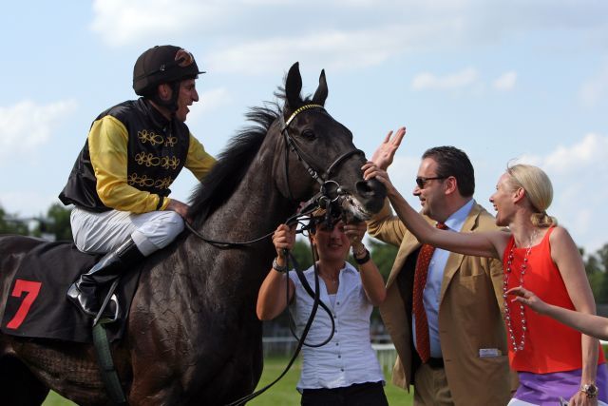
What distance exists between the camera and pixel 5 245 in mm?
11937

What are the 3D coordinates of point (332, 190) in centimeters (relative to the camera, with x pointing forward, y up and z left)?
(946, 6, -15)

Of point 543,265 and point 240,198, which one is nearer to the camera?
point 543,265

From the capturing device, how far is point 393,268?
10.8 m

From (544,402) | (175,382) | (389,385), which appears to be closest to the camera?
(544,402)

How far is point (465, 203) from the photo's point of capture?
35.4ft

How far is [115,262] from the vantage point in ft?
34.7

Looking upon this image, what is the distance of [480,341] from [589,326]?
243 cm

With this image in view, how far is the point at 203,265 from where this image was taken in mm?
10453

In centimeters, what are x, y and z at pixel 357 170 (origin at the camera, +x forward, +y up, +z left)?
(932, 17, -28)

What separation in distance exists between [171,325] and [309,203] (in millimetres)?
1087

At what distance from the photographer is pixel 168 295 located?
10.3 m

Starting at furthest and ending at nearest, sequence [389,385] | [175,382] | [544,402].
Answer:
[389,385], [175,382], [544,402]

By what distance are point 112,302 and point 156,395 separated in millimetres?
709

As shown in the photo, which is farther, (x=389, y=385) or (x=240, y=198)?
(x=389, y=385)

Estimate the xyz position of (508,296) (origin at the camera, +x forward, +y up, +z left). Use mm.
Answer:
(8836, -453, -995)

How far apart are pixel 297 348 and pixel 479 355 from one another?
1.02m

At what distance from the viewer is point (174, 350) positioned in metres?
10.0

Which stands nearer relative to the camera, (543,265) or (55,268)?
(543,265)

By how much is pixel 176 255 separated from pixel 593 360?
11.0 feet

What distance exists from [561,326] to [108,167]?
327 cm

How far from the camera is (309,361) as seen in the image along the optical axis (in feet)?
32.8

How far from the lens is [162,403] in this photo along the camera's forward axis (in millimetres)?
9984
